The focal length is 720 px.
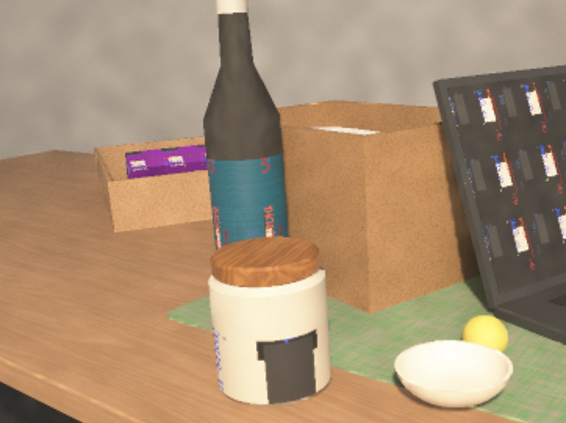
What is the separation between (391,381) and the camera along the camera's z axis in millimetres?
552

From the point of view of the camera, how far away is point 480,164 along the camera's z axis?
674mm

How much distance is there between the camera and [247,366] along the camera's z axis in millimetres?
521

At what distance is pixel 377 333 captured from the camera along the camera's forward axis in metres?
0.64

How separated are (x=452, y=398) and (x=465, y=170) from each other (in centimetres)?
25.1

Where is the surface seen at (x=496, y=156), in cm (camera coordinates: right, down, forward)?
(20.4, -5.2, 68.5)

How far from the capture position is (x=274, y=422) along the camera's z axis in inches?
20.11

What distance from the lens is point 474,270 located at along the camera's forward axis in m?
0.76

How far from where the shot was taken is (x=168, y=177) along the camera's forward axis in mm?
1070

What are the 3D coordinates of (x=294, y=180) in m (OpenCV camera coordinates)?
(0.013, -0.032, 0.754)

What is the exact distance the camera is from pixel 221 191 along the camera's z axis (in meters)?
0.70

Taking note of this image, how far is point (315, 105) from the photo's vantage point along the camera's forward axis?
96.8cm

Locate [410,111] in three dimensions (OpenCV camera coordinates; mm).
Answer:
(152, -119, 862)
